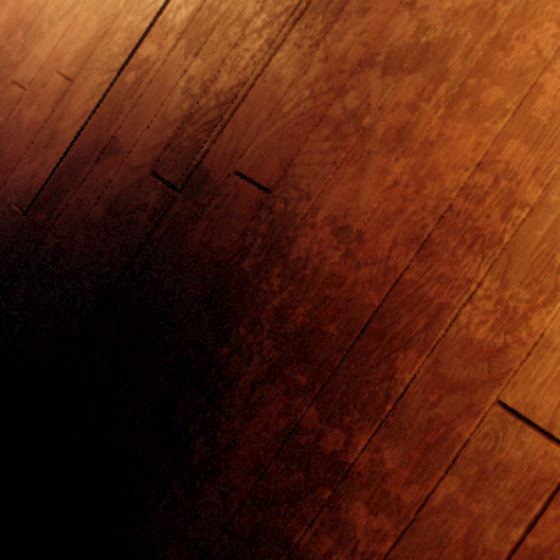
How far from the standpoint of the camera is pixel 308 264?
2003 mm

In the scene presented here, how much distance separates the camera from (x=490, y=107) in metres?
1.81

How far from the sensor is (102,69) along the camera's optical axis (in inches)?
136

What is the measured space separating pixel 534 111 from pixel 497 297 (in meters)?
0.62

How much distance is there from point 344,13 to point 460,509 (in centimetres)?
201

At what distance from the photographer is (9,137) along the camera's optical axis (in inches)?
152

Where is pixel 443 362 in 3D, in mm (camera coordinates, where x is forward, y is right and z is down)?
(1544, 474, 239)

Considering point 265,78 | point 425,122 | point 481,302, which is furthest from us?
point 265,78

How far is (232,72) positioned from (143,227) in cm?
81

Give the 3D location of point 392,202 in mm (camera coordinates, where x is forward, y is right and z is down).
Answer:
(1893, 389, -251)

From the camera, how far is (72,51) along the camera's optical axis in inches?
151

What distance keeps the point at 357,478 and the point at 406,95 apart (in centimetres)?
134

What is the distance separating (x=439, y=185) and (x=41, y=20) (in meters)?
3.55

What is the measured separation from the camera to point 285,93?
246 centimetres

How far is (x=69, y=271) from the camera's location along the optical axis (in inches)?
114

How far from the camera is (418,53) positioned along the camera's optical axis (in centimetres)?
210

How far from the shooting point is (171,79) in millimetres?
3033

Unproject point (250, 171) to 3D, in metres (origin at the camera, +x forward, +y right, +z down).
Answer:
(2.39, -0.10, -0.43)

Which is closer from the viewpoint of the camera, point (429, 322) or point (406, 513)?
point (406, 513)

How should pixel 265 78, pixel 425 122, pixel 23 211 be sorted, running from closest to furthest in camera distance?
pixel 425 122, pixel 265 78, pixel 23 211

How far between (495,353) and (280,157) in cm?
124

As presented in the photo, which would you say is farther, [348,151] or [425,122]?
[348,151]

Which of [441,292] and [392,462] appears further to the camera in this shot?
[441,292]
